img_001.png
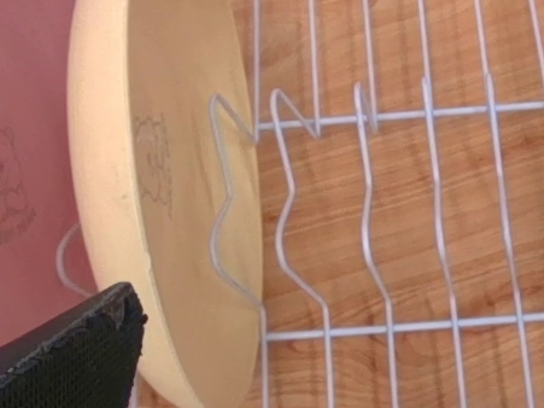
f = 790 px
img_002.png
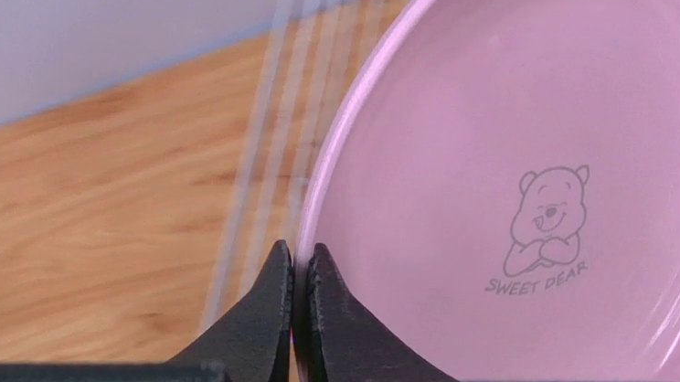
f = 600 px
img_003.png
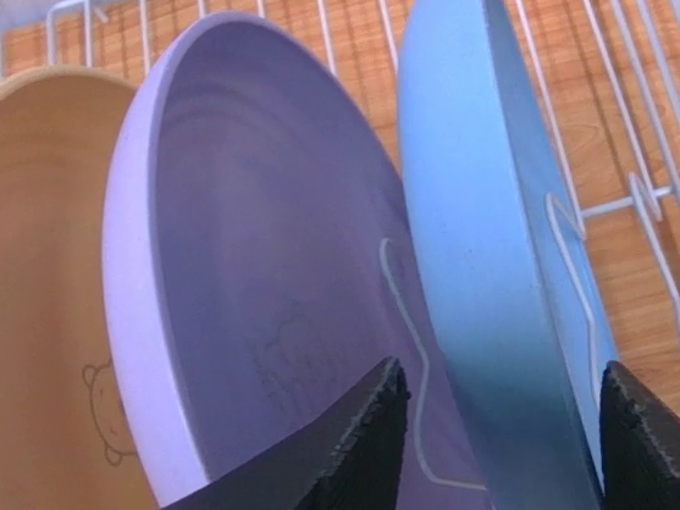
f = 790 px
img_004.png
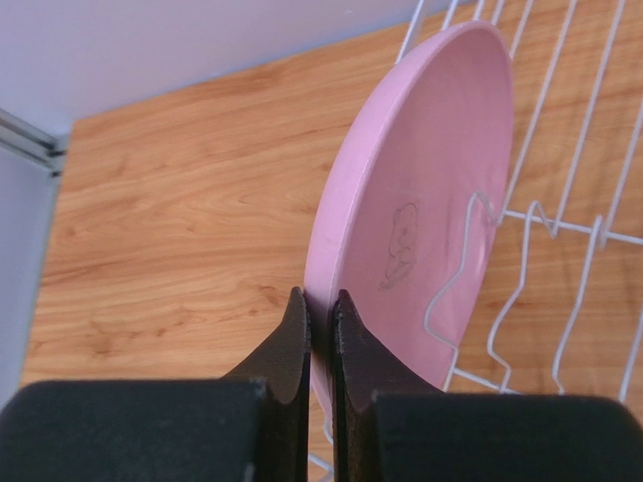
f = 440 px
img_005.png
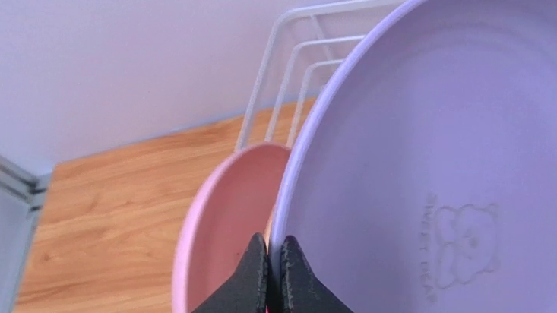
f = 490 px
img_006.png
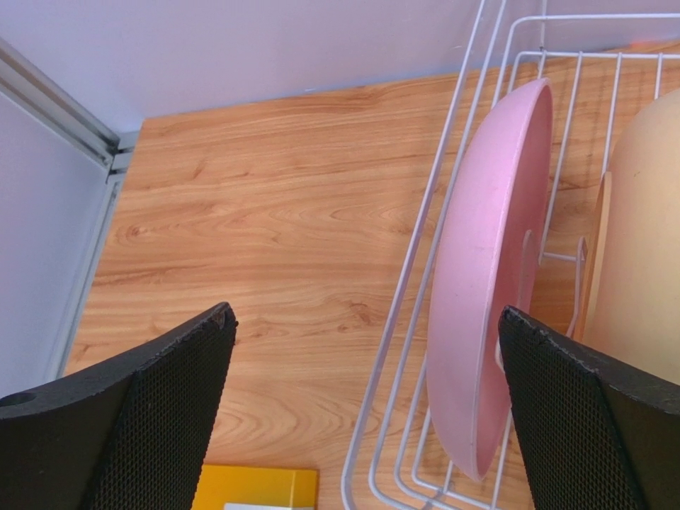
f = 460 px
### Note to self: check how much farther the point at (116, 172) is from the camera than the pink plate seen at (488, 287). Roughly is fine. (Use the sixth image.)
17 inches.

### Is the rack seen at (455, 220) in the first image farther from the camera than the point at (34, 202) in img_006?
No.

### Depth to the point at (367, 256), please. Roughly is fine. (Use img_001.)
16 inches.

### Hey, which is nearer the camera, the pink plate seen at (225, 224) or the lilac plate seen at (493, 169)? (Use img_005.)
The lilac plate.

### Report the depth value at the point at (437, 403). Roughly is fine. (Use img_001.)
15 inches.

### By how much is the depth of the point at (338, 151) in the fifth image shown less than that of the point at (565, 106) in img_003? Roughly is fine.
8 inches.

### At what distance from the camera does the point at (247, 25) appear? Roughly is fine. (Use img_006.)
17 inches.

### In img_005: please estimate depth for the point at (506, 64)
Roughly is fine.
7 inches.

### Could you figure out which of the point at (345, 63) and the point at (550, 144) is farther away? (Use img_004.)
The point at (345, 63).

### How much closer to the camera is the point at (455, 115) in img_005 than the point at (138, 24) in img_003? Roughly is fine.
11 inches.

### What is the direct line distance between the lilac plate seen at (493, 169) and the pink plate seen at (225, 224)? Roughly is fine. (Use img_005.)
8 inches.

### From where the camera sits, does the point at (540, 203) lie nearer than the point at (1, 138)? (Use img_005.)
Yes.

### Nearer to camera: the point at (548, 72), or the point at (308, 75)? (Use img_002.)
The point at (548, 72).

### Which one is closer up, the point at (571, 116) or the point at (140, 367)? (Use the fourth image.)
The point at (571, 116).

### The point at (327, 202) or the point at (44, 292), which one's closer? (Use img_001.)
The point at (44, 292).

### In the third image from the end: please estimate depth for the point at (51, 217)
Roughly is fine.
21 inches.

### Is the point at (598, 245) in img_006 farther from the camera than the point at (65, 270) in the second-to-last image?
No.

